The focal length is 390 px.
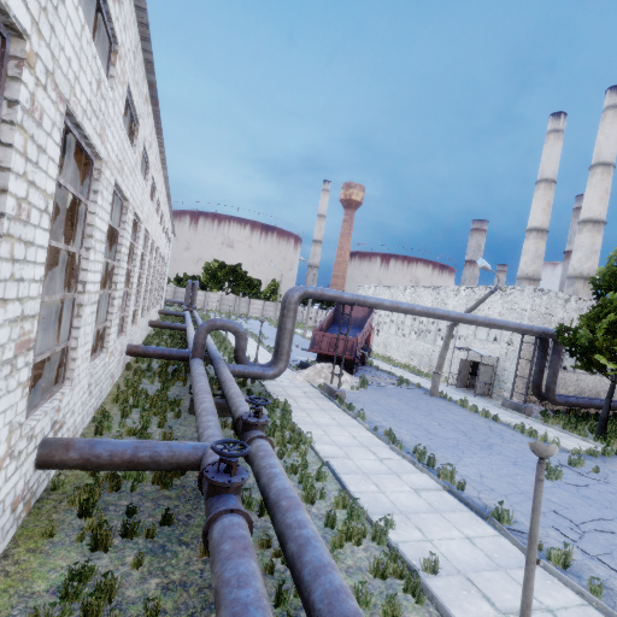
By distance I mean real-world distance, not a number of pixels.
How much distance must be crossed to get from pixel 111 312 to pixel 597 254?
157ft

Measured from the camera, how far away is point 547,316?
1004 inches

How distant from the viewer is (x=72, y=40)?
596 centimetres

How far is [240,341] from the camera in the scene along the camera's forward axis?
18.1m

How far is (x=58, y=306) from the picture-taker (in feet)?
30.2

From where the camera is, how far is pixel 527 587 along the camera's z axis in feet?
13.9

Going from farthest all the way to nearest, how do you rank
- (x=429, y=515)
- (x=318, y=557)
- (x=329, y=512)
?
(x=429, y=515) > (x=329, y=512) > (x=318, y=557)

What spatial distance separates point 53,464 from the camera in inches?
275

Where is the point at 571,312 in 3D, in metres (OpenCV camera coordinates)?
(18.08, 0.35, 26.16)

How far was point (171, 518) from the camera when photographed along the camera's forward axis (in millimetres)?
7156

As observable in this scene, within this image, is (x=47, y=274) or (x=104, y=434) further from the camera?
(x=104, y=434)

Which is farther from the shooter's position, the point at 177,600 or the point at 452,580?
the point at 452,580

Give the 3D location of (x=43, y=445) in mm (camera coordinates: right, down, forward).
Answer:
(-4801, 2502, 7001)

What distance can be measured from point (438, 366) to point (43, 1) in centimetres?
2344

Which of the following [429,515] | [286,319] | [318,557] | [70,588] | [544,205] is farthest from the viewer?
[544,205]

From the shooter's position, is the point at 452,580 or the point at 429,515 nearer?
the point at 452,580

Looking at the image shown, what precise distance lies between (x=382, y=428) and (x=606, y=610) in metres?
9.33

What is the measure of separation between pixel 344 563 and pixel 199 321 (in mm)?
31956

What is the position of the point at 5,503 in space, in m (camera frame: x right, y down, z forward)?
(-4.52, 2.92, 5.73)

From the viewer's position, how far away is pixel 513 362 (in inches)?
1001

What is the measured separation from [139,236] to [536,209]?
48.9m

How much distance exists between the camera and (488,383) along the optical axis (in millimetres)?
26464

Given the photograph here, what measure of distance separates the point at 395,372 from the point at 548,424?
41.8ft
